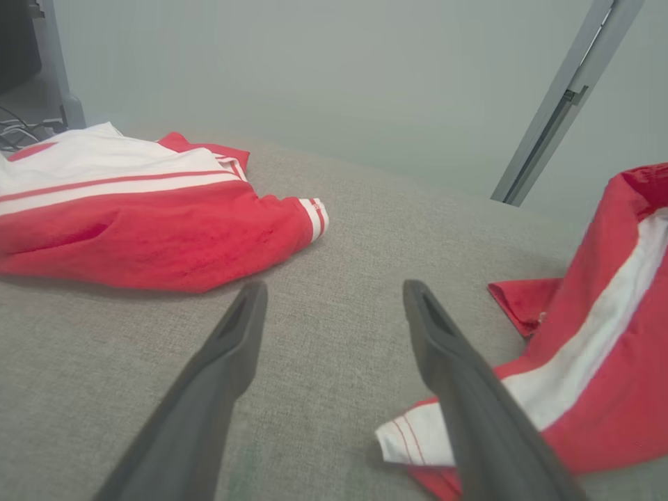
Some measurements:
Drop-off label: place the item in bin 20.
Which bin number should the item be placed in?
The item should be placed in bin 20.
which is deeper the garment at (x=627, y=335) or the spot at (x=365, y=116)
The spot at (x=365, y=116).
Depth to the spot at (x=261, y=152), please. (in centimetres) A rough figure will do.
Roughly 38 centimeters.
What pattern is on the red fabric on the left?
White stripes
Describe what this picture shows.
A gripper's two dark fingers point over a grey surface with fabric items lying to the left and right, in front of a pale wall.
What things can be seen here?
Clothes, gripper fingers, grey surface, pale wall, metal strip, cables
